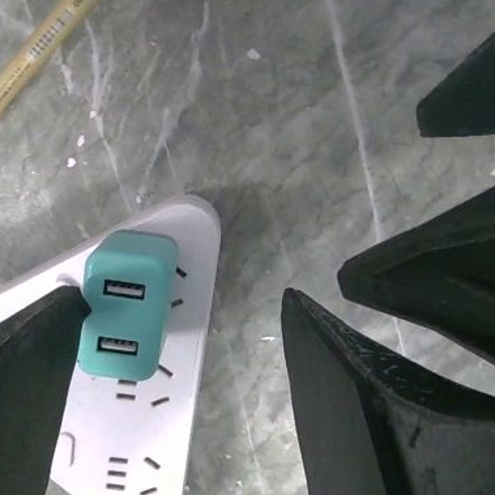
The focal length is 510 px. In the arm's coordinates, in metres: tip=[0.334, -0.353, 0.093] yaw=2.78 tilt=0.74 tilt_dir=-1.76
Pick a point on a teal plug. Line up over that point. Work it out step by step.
Teal plug: pixel (131, 269)
Going straight down, the gripper lands at: (235, 256)
Gap right in the picture ~ -0.022 m
Gap up in the picture ~ 0.010 m, ignoring height (the point only appears below the landing spot because of the viewpoint)
Picture right, in the arm's axes = (cos(yaw), sin(yaw)) = (cos(2.78), sin(2.78)) = (-0.935, 0.354)
Picture up, in the arm's axes = (-sin(yaw), cos(yaw)) = (-0.354, -0.935)
Move = gap right * picture right + gap up * picture up = -0.022 * (-0.935, 0.354) + 0.010 * (-0.354, -0.935) = (0.017, -0.017) m
Target = tip + move = (0.334, -0.353) + (0.017, -0.017) = (0.351, -0.370) m
Length of the move = sqrt(0.017**2 + (-0.017)**2) = 0.024 m
Lined up before the move (within 0.02 m)? 0.024 >= 0.02, so no
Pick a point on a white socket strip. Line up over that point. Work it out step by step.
White socket strip: pixel (126, 431)
Going straight down, the gripper lands at: (235, 256)
Gap right in the picture ~ -0.041 m
Gap up in the picture ~ -0.067 m
Picture right, in the arm's axes = (cos(yaw), sin(yaw)) = (cos(2.78), sin(2.78)) = (-0.935, 0.354)
Picture up, in the arm's axes = (-sin(yaw), cos(yaw)) = (-0.354, -0.935)
Move = gap right * picture right + gap up * picture up = -0.041 * (-0.935, 0.354) + (-0.067) * (-0.354, -0.935) = (0.062, 0.048) m
Target = tip + move = (0.334, -0.353) + (0.062, 0.048) = (0.396, -0.305) m
Length of the move = sqrt(0.062**2 + 0.048**2) = 0.078 m
Lined up before the move (within 0.02 m)? 0.078 >= 0.02, so no
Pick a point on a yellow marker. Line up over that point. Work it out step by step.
Yellow marker: pixel (79, 0)
Going straight down, the gripper lands at: (235, 256)
Gap right in the picture ~ -0.063 m
Gap up in the picture ~ 0.108 m
Picture right, in the arm's axes = (cos(yaw), sin(yaw)) = (cos(2.78), sin(2.78)) = (-0.935, 0.354)
Picture up, in the arm's axes = (-sin(yaw), cos(yaw)) = (-0.354, -0.935)
Move = gap right * picture right + gap up * picture up = -0.063 * (-0.935, 0.354) + 0.108 * (-0.354, -0.935) = (0.021, -0.123) m
Target = tip + move = (0.334, -0.353) + (0.021, -0.123) = (0.355, -0.476) m
Length of the move = sqrt(0.021**2 + (-0.123)**2) = 0.125 m
Lined up before the move (within 0.02 m)? 0.125 >= 0.02, so no
